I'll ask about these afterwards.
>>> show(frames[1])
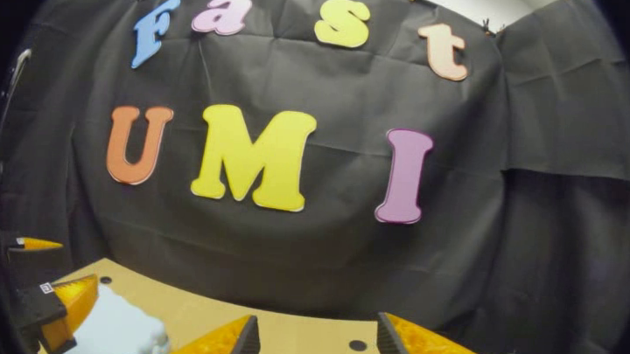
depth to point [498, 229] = 82 cm
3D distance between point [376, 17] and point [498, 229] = 100 cm
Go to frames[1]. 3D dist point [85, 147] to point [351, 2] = 125 cm
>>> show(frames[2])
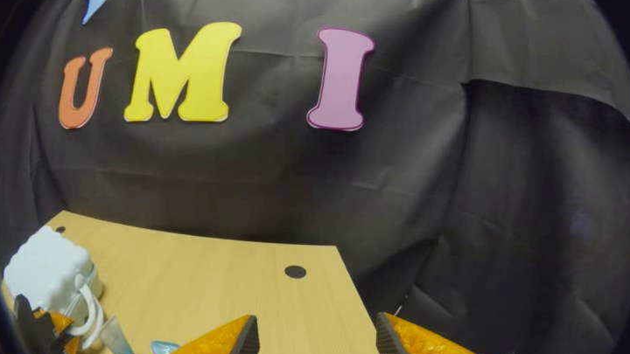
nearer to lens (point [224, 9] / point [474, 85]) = point [224, 9]
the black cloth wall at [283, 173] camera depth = 73 cm
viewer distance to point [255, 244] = 73 cm
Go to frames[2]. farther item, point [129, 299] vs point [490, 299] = point [490, 299]
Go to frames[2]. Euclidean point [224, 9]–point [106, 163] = 62 cm
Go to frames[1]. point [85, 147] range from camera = 84 cm
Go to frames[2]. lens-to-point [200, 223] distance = 74 cm
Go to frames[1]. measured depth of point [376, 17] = 87 cm
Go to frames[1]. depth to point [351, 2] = 87 cm
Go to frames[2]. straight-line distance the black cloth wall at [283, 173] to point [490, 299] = 76 cm
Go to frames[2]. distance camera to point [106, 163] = 66 cm
